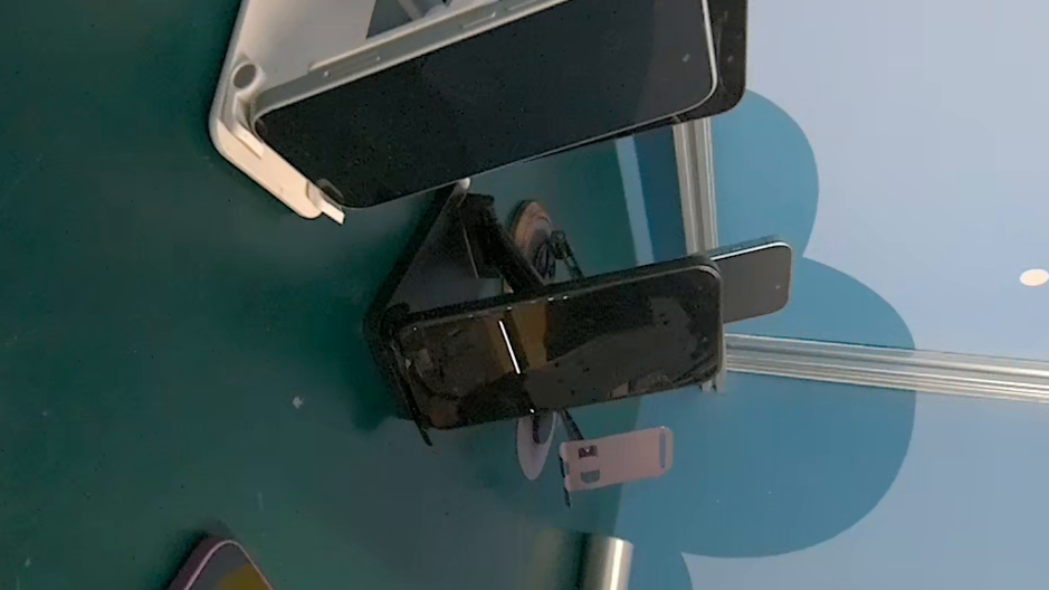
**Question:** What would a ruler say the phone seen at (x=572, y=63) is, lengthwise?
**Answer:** 5.7 in

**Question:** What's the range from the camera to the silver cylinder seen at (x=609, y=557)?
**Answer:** 29.1 in

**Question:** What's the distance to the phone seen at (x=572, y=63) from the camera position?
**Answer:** 9.1 in

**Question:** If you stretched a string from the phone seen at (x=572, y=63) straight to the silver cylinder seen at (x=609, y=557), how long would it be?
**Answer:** 23.5 in

